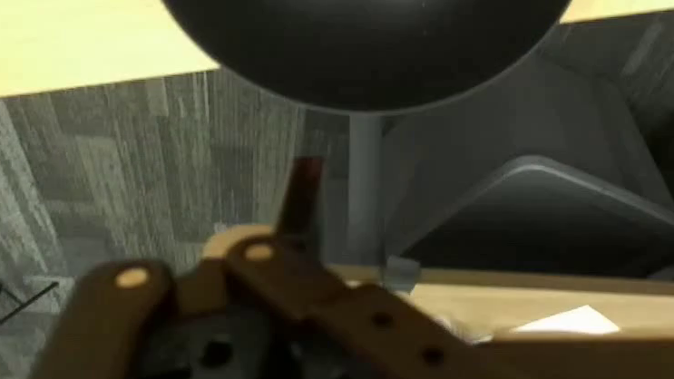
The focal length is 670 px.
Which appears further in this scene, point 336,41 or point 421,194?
point 421,194

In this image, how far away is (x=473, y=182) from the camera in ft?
4.167

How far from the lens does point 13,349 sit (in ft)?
9.903

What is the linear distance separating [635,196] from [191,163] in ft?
3.960

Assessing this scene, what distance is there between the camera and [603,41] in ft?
4.936

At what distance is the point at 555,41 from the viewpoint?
1.511 meters

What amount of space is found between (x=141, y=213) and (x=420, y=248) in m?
1.090

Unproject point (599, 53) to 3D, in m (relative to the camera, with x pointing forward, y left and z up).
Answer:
(1.531, -0.628, 0.327)

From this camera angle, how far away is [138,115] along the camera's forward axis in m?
1.777

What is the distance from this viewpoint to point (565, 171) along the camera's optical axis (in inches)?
47.06

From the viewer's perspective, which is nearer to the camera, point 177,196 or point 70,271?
point 177,196

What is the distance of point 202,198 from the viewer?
2084 mm

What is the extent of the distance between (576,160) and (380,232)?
16.74 inches

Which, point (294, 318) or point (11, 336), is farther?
point (11, 336)

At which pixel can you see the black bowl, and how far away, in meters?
(365,44), 0.319 meters

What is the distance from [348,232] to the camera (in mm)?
1144

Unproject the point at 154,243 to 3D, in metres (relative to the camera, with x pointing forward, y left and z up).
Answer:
(2.310, 0.604, -0.178)

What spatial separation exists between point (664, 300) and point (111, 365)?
44.79 inches
